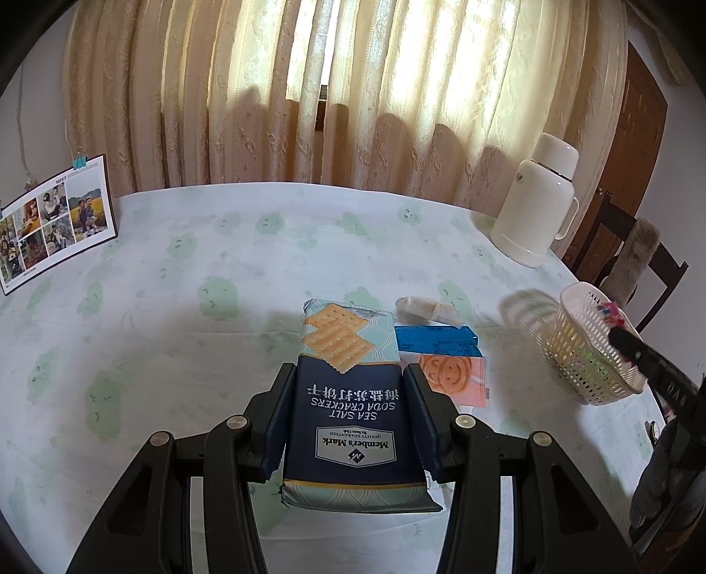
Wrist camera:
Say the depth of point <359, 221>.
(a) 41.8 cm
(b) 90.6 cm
a

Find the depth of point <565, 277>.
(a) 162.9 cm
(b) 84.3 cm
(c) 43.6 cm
c

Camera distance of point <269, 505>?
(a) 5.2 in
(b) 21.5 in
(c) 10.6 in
a

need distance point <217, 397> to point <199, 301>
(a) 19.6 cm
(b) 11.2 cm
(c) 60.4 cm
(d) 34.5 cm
b

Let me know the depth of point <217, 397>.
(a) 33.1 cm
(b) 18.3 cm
b

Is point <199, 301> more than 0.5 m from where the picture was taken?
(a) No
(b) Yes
a

